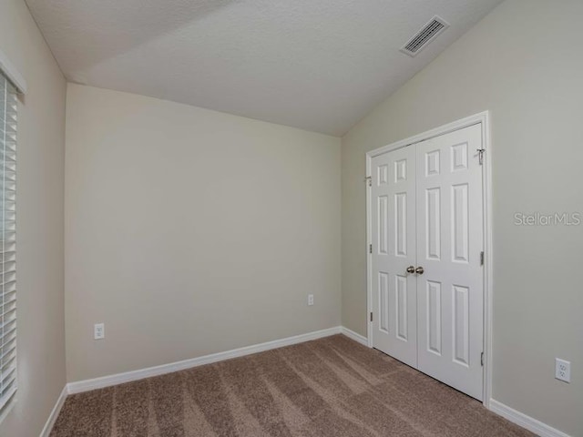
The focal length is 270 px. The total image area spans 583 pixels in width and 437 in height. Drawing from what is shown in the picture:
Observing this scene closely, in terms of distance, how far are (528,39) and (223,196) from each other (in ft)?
8.50

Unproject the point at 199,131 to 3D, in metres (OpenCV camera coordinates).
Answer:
(-0.89, -0.83, 2.61)

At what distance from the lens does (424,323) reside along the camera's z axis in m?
2.41

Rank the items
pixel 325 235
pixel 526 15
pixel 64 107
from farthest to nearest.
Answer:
pixel 325 235
pixel 64 107
pixel 526 15

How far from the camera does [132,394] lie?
211 cm

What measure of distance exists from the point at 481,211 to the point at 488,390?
1.28 metres

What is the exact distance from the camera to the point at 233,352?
273 centimetres

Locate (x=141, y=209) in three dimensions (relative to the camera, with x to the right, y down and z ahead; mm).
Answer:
(-1303, -75, 2363)

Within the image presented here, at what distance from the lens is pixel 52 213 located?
1874 millimetres

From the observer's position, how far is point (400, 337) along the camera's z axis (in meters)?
2.63

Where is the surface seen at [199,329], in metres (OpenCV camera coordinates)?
(-0.87, 1.05, 2.58)

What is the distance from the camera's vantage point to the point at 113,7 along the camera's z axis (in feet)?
5.14

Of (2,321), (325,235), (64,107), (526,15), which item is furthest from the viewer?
(325,235)

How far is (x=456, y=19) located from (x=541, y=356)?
2340 mm

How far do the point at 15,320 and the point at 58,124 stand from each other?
4.56 feet

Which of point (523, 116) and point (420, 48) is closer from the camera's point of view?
point (523, 116)

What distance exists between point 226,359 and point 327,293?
135cm

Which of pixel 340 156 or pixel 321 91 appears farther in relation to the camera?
pixel 340 156

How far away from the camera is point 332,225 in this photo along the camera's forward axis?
11.1ft

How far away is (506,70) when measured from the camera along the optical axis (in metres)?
1.87

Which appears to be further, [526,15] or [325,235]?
[325,235]

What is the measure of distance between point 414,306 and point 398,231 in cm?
70

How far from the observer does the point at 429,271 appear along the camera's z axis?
237 centimetres
